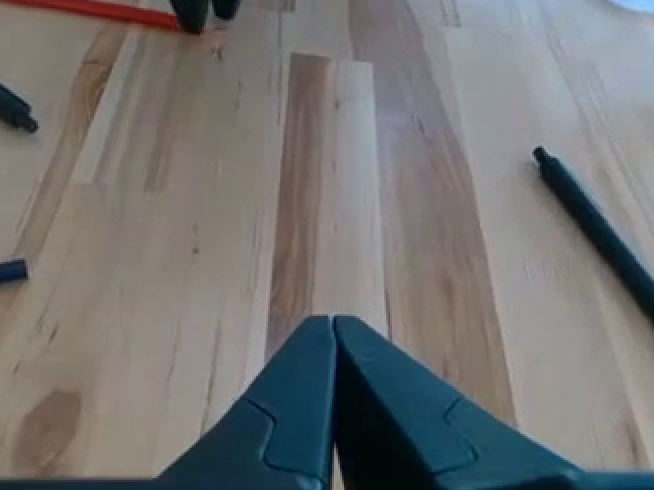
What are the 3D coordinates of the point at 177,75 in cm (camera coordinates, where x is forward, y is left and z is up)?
(31.8, 7.5, 8.5)

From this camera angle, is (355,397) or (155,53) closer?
(355,397)

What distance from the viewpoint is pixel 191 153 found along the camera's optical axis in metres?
0.284

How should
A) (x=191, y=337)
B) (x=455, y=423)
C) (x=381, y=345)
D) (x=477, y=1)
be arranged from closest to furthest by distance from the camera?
(x=455, y=423)
(x=381, y=345)
(x=191, y=337)
(x=477, y=1)

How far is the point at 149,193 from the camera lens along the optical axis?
265mm

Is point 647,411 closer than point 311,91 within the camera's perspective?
Yes

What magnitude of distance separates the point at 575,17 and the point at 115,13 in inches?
11.13

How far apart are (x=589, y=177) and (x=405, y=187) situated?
94mm

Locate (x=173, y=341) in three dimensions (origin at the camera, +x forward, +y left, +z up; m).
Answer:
(0.224, 0.054, -0.034)

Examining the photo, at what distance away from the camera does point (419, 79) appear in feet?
1.142

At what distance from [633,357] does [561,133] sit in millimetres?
130

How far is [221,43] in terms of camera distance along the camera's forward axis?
13.43 inches

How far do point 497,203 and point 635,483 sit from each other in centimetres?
26.7

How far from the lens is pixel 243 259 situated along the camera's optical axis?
9.91 inches

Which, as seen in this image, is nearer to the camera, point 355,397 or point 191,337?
point 355,397

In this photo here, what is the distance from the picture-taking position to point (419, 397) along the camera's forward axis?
7.6cm

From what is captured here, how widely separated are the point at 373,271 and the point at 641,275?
111 millimetres

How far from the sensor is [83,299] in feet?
0.748

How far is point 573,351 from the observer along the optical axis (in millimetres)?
251

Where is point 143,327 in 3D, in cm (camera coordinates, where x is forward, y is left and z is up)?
(22.5, 6.5, -2.9)

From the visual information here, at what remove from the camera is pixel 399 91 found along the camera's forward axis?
339 millimetres

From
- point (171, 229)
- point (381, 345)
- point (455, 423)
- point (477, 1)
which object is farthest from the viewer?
point (477, 1)

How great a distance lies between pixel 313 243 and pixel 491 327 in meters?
0.076
